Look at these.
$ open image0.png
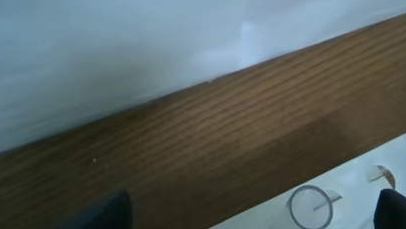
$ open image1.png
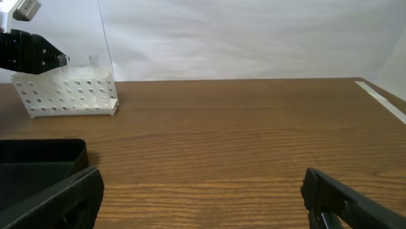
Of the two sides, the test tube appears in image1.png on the left.
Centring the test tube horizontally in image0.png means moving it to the left.
